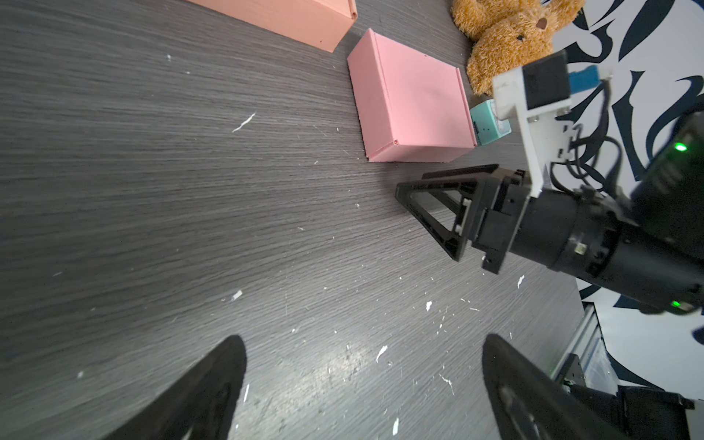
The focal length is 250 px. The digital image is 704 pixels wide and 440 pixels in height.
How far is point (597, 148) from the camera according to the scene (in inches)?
22.41

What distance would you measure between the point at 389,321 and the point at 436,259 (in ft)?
0.315

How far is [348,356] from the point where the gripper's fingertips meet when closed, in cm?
12.5

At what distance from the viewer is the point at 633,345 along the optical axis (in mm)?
562

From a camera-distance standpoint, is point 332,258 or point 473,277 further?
point 473,277

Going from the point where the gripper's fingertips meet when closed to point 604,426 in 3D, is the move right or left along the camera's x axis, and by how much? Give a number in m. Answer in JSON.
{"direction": "right", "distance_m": 0.053}

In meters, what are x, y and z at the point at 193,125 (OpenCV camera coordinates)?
(-0.113, -0.053, 0.165)

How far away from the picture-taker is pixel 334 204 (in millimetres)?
220

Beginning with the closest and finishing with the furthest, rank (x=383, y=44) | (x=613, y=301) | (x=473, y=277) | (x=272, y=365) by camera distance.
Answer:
(x=272, y=365) → (x=383, y=44) → (x=473, y=277) → (x=613, y=301)

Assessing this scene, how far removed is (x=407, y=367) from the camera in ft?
0.777

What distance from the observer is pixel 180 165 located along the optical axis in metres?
0.157

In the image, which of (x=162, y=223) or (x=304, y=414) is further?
(x=304, y=414)

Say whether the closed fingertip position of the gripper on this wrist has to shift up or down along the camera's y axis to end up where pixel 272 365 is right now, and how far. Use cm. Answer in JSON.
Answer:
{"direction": "down", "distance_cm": 4.9}

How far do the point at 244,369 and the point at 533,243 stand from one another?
0.201 metres

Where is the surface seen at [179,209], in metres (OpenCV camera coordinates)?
(-0.113, 0.000, 0.153)

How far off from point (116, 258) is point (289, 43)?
199 mm

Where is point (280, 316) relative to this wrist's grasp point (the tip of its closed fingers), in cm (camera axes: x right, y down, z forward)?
(-5.7, 2.1, 8.3)

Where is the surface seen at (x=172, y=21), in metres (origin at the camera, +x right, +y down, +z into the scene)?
(-0.130, -0.121, 0.169)

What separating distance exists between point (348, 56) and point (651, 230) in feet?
0.883

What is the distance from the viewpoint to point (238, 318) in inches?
6.35

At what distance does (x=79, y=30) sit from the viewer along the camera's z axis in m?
0.140

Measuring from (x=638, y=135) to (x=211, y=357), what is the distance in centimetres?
79.5

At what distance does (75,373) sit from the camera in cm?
11.8

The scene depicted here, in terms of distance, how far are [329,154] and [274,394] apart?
177 millimetres

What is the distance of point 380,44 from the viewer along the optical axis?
0.767 ft

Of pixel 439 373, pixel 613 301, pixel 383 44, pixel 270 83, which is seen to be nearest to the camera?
pixel 270 83

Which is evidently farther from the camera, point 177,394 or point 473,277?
point 473,277
